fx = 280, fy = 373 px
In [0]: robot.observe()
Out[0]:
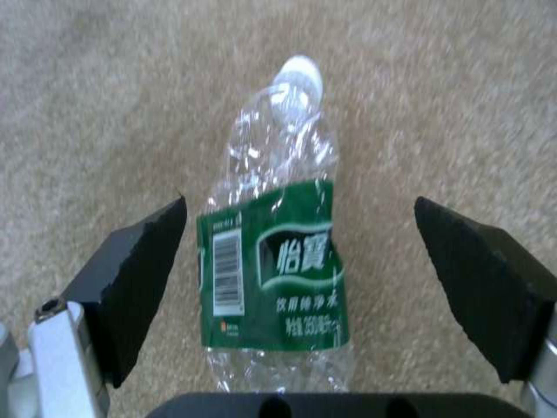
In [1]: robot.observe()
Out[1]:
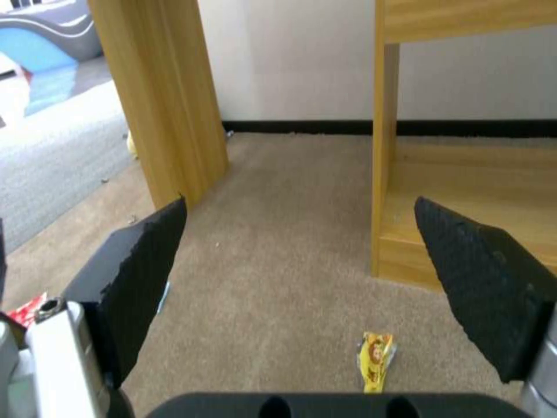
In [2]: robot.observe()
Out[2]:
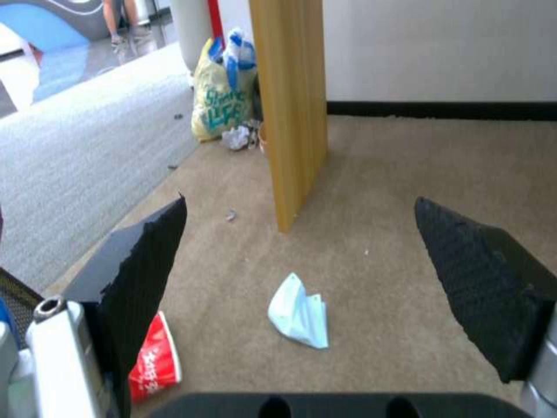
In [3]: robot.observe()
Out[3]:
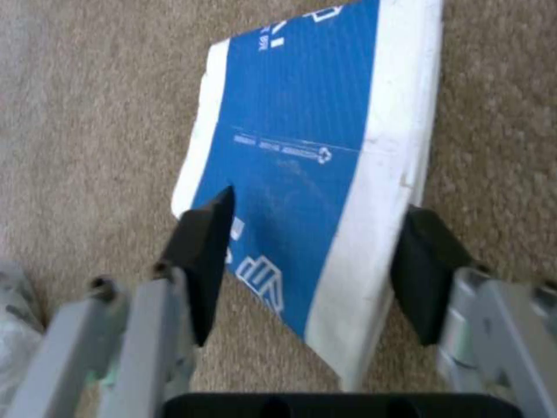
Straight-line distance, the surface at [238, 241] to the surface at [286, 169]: 3.7 cm.
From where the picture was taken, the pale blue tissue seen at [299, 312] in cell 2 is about 54.3 cm away.
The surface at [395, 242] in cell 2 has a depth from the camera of 68.2 cm.
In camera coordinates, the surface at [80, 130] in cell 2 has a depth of 168.0 cm.
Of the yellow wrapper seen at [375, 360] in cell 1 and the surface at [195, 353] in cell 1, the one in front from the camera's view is the yellow wrapper seen at [375, 360] in cell 1.
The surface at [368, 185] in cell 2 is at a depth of 86.0 cm.
